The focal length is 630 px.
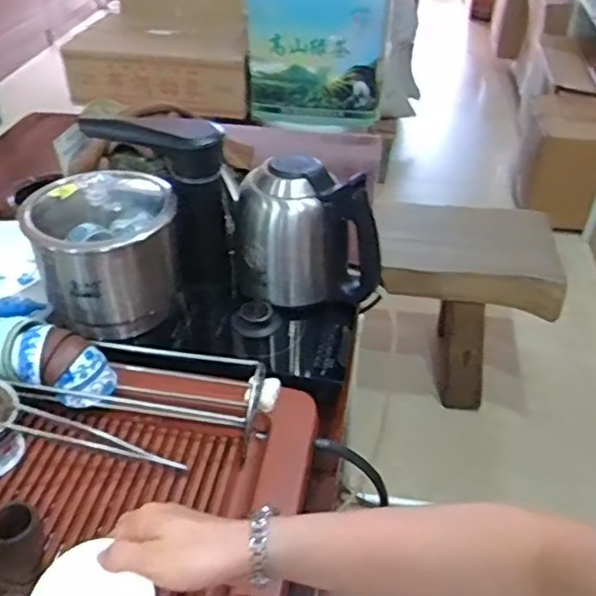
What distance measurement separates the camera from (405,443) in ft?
5.174

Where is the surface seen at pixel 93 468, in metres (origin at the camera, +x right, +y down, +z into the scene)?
(-0.197, 0.164, 0.607)

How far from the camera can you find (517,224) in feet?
5.102

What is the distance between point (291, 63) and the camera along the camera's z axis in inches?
74.64

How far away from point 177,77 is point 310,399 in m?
1.574

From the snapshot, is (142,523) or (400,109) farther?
(400,109)

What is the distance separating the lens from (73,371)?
24.55 inches

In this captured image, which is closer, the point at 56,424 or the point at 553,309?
the point at 56,424

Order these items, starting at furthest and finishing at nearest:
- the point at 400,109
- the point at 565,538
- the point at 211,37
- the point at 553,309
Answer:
the point at 400,109 → the point at 211,37 → the point at 553,309 → the point at 565,538

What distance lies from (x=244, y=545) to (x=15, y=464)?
296 mm

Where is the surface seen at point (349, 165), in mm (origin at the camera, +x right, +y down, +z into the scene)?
(100, -261, 1239)

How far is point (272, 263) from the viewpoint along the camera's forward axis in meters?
0.749

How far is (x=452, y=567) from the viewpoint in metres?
0.441

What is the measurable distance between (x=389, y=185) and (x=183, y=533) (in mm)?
2443

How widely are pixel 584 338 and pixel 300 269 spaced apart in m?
1.382

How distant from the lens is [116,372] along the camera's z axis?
676mm

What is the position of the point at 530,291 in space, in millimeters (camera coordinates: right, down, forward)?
(541, -16, 1467)

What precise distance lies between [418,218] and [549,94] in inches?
43.20

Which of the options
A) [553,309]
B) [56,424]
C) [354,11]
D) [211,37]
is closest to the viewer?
[56,424]

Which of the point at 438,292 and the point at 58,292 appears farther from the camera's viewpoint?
the point at 438,292

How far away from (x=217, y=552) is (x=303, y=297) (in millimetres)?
391

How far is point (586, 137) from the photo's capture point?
90.04 inches

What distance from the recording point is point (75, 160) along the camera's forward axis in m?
0.862
